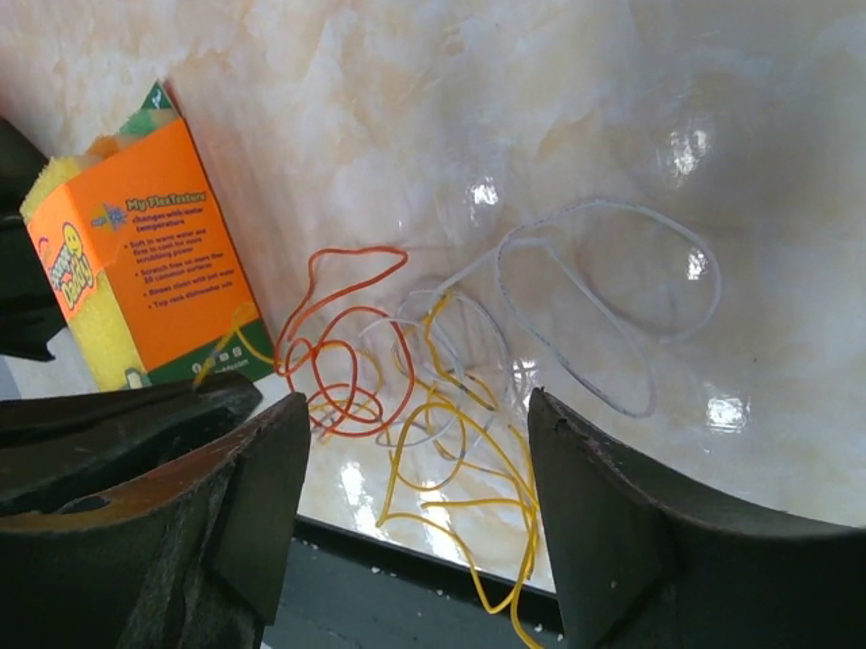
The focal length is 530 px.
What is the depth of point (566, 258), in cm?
17.0
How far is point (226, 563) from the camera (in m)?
0.084
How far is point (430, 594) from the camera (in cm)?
26.9
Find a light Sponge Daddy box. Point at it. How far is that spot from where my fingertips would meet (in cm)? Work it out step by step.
Where the fingertips would meet: pixel (419, 401), depth: about 14.9 cm
Light Sponge Daddy box: pixel (125, 219), depth: about 23.8 cm
Forward = object depth - fingertip depth = 23.8 - 14.9 = 8.9 cm
Right of the fingertips: about -13.6 cm
Down from the fingertips: about -7.0 cm
Total distance = sqrt(forward^2 + right^2 + down^2) = sqrt(8.9^2 + (-13.6)^2 + (-7.0)^2) = 17.7 cm
